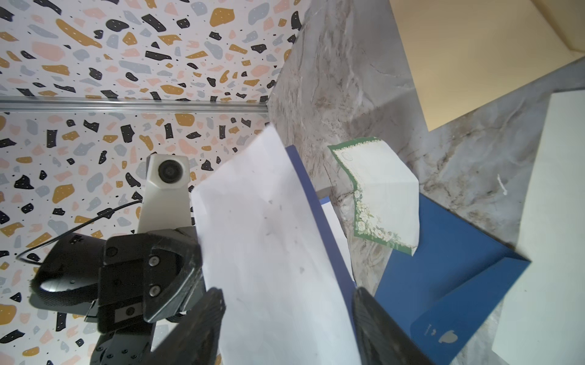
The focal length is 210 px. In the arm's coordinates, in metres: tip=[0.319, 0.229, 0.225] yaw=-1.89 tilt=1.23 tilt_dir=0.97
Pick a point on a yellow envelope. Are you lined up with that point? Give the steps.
Yellow envelope: pixel (480, 47)
Where the gripper would land if it went straight down: (326, 287)
Gap right in the image ≈ -0.054 m, after correcting for the viewing angle (in raw pixels, the point is right of the landing spot)
Gap up in the image ≈ 0.143 m
Image right, in the arm's axes = (cos(yaw), sin(yaw)) = (cos(-1.89), sin(-1.89)) = (-0.314, -0.949)
Image up, in the arm's axes = (-sin(yaw), cos(yaw)) = (0.949, -0.314)
Move = gap right * image right + gap up * image up = -0.054 * (-0.314, -0.949) + 0.143 * (0.949, -0.314) = (0.153, 0.006) m
New position = tip + move = (0.319, 0.229) + (0.153, 0.006) = (0.472, 0.235) m
Distance to move = sqrt(0.153^2 + 0.006^2) = 0.153 m
Lined up (within 0.02 m)? 0.153 >= 0.02, so no
